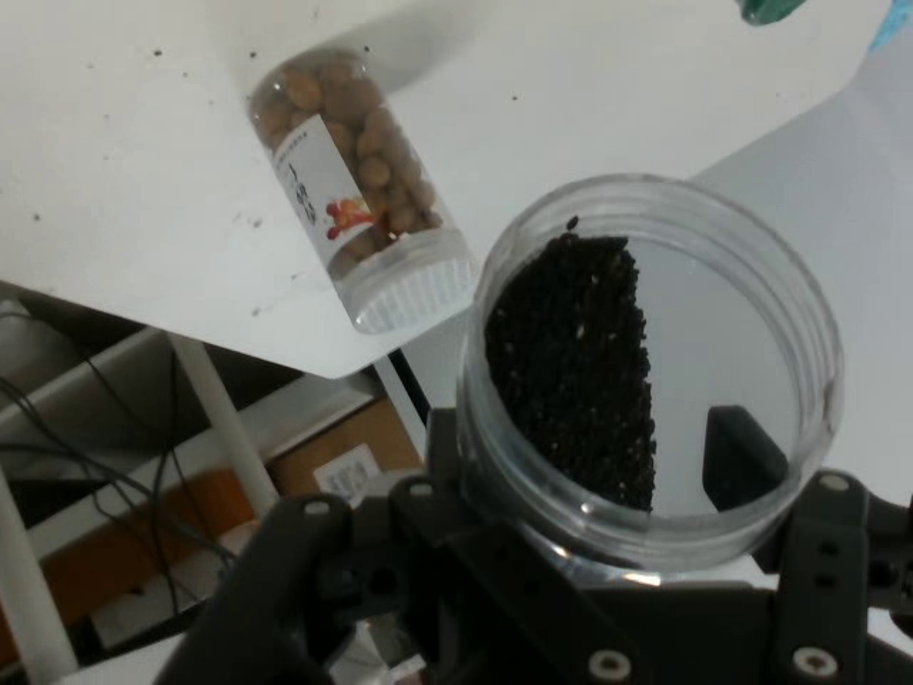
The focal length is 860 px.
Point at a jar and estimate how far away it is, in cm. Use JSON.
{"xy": [388, 243], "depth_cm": 37.0}
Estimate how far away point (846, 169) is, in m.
1.039
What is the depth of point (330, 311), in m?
0.711
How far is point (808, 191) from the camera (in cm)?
105.6
